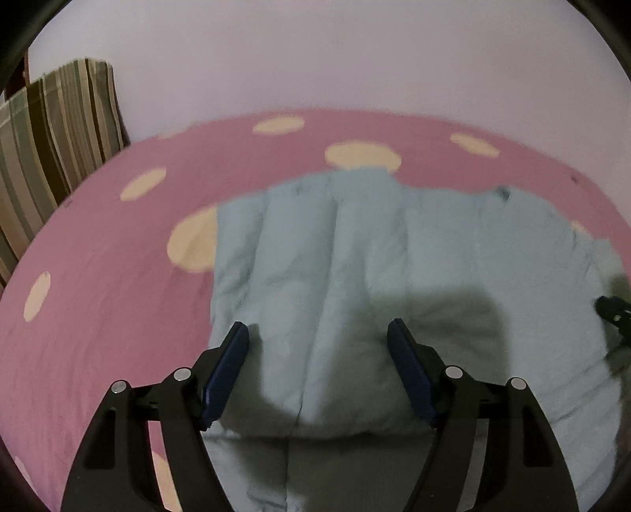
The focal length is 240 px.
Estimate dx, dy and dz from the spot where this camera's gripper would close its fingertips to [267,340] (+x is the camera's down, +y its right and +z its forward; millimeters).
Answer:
(4, -26, -14)

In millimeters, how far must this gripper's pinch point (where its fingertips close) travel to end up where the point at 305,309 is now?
15

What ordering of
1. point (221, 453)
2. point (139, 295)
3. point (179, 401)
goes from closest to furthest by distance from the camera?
1. point (179, 401)
2. point (221, 453)
3. point (139, 295)

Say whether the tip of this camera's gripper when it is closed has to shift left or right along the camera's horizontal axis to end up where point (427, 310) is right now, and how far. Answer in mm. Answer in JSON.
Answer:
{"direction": "right", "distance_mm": 62}

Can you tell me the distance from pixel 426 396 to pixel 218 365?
7.5cm

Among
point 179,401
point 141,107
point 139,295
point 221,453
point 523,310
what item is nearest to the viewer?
point 179,401

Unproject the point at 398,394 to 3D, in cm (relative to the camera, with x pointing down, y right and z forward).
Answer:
(6.0, 3.7, 9.7)

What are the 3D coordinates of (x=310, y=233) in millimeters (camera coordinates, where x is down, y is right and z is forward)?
(-20, -5, 157)

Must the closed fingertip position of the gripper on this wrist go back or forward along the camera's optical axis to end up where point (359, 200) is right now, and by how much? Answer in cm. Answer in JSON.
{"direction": "forward", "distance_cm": 5.4}

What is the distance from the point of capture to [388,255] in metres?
0.150

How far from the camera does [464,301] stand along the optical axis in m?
0.127

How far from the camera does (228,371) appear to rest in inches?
3.39

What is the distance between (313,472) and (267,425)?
3.4 cm

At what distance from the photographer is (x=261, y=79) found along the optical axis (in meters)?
0.455

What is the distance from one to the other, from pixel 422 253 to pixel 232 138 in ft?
1.359

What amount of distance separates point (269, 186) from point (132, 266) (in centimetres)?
17.7

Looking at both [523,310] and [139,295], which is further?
[139,295]

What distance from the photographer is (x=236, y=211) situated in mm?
178

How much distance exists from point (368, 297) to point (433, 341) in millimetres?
44

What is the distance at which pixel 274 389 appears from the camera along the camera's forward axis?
3.99 inches

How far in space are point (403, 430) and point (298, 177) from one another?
270mm

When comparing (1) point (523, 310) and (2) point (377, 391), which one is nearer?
(2) point (377, 391)

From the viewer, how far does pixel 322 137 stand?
36.0 centimetres

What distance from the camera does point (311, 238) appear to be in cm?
15.4

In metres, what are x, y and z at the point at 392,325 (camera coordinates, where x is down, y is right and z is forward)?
(0.029, 0.034, 0.107)

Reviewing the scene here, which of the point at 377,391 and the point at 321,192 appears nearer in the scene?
the point at 377,391

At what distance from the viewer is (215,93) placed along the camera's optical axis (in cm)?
48.6
